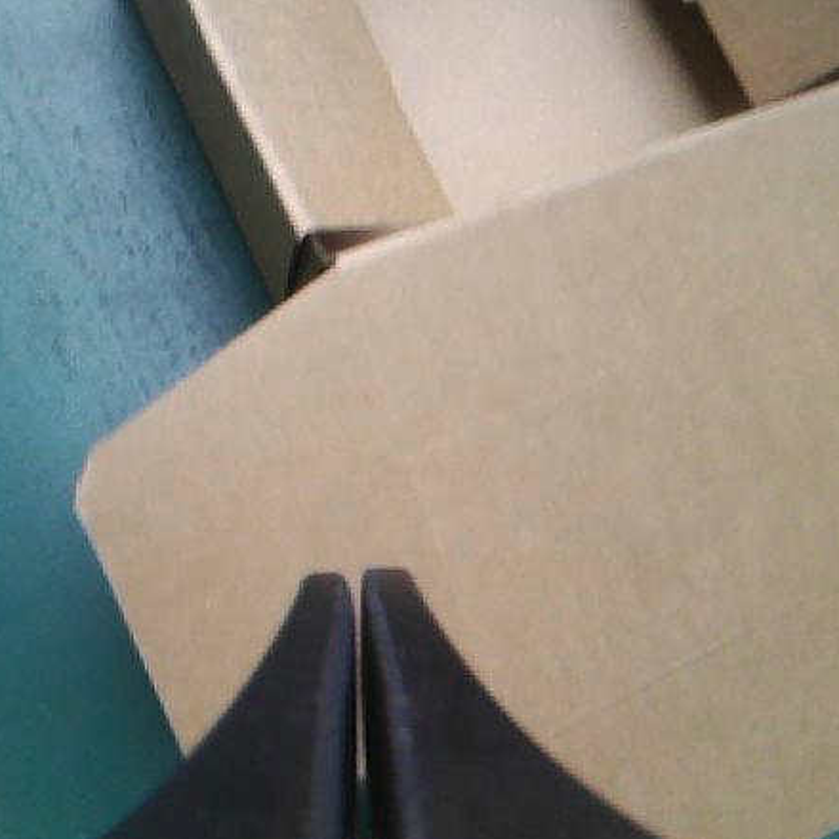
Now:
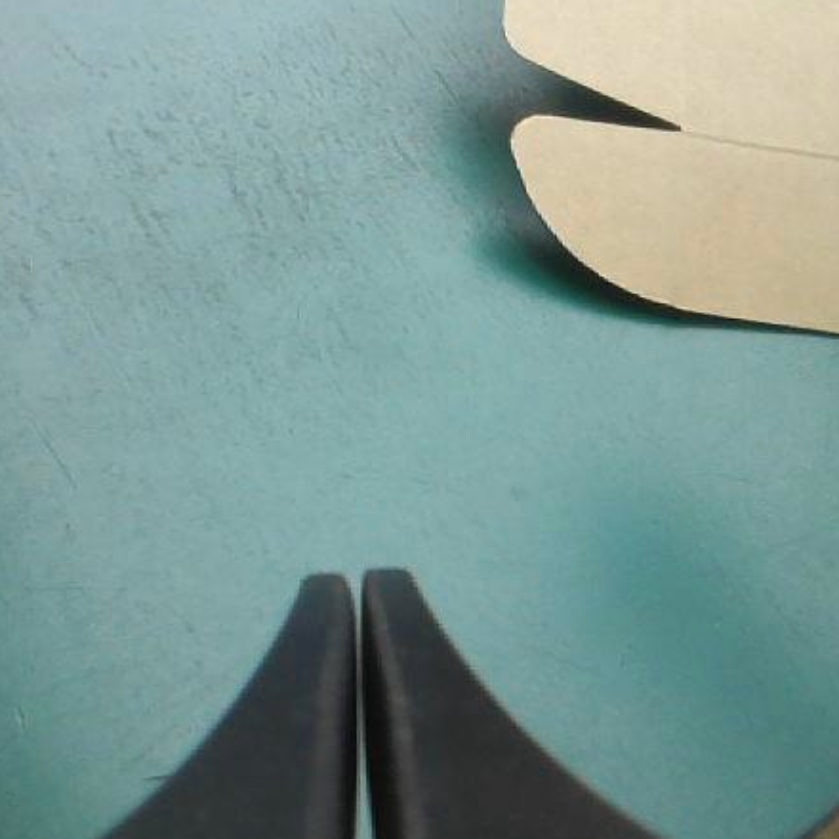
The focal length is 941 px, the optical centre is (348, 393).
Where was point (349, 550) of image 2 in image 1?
hidden
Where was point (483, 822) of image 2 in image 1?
on the gripper
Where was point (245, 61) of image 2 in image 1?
out of view
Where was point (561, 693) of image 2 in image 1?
hidden
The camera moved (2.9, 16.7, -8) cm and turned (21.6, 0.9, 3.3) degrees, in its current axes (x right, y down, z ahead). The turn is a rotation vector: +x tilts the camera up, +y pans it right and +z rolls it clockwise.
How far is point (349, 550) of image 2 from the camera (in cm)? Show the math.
In image 1: hidden, so can't triangulate
Depth by eye ≈ 37.5 cm
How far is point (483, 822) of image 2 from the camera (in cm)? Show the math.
In image 1: it moves with the camera, so can't triangulate
Depth by eye ≈ 6.6 cm
